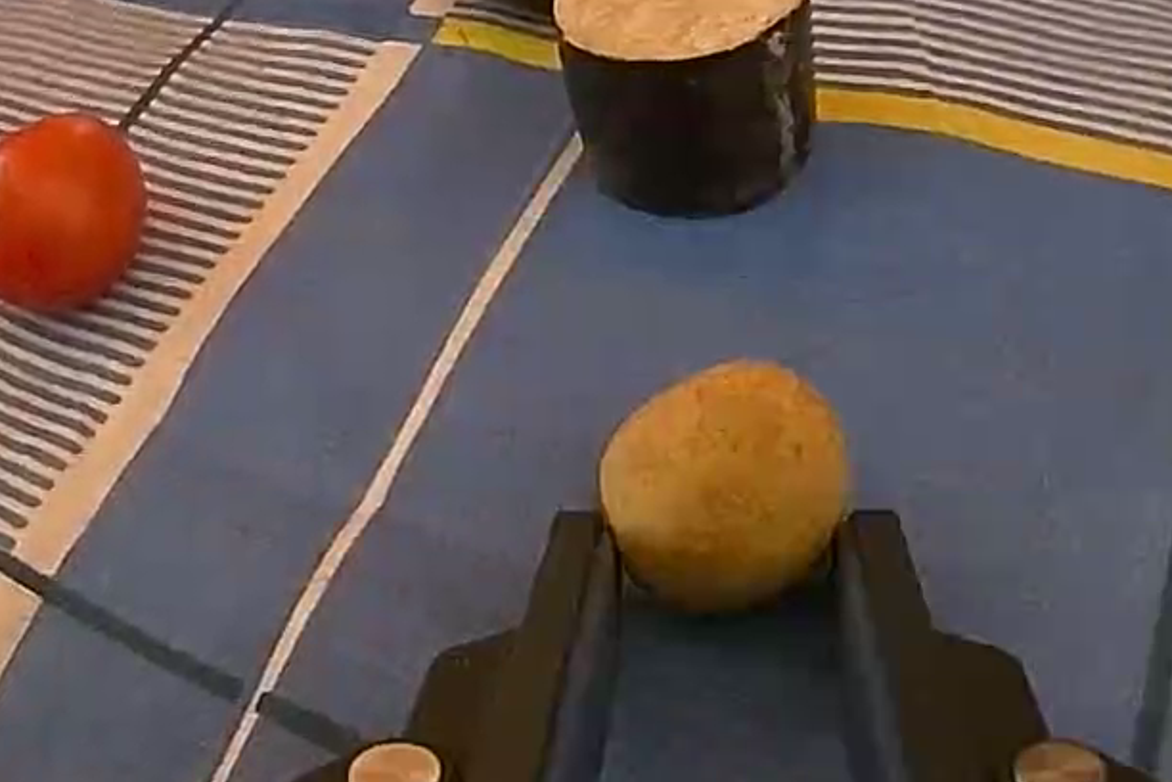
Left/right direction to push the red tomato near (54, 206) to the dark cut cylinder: right.
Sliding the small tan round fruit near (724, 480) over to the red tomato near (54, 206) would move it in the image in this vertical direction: up.
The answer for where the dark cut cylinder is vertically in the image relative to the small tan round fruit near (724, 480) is up.
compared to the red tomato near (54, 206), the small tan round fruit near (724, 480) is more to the right in this shot.
